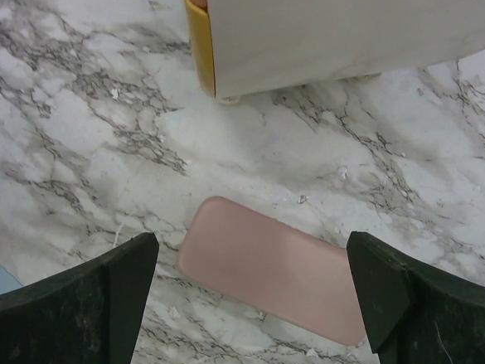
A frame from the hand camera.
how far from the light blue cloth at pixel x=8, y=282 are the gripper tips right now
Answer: about 9.3 in
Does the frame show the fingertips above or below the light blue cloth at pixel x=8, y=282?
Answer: above
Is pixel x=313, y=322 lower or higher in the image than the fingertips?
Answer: lower
